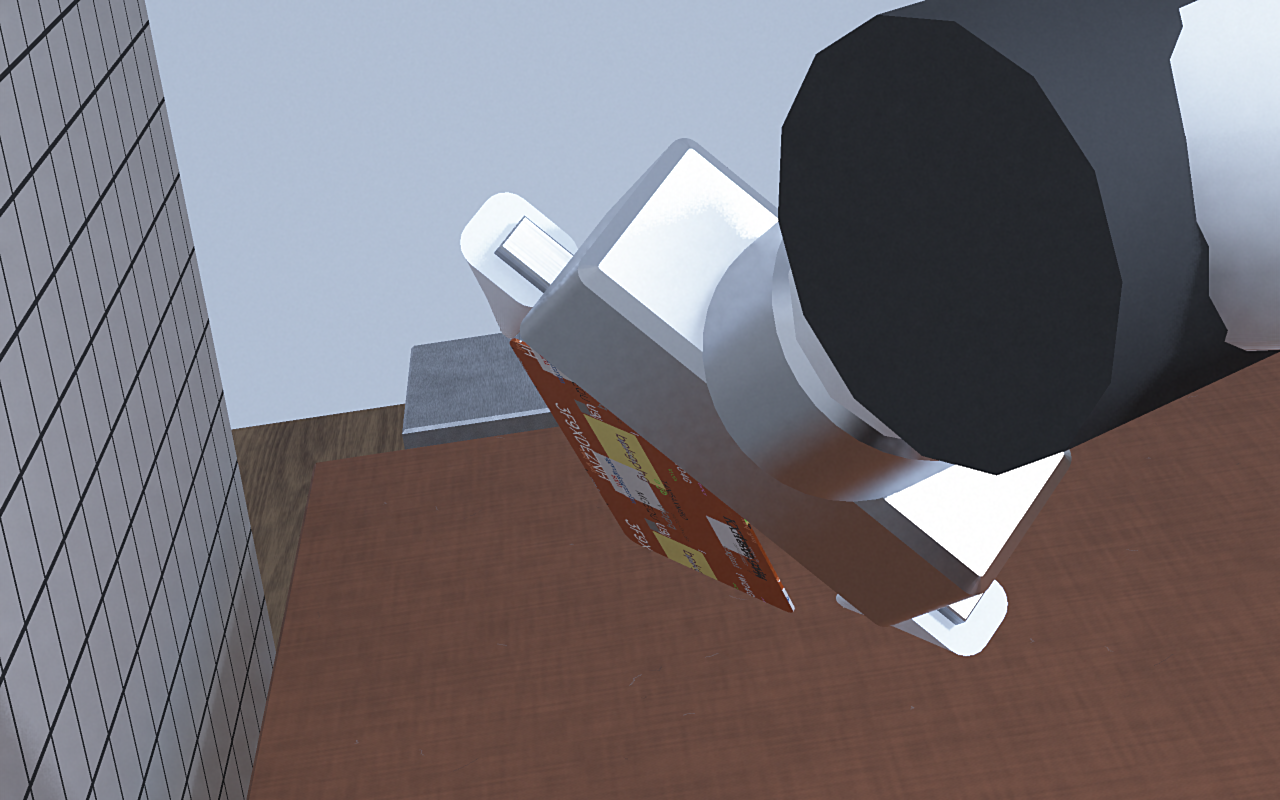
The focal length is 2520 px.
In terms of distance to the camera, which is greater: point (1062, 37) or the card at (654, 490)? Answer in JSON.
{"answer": "card at (654, 490)"}
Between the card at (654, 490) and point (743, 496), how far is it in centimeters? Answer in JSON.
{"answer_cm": 9.0}
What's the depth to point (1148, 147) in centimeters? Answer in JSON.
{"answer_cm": 33.2}
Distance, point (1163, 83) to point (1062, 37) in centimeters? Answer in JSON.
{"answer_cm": 1.5}
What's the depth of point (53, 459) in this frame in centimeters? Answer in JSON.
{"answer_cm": 102.3}
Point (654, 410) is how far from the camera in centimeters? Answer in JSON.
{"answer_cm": 50.5}
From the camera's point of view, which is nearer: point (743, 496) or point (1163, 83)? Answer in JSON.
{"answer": "point (1163, 83)"}
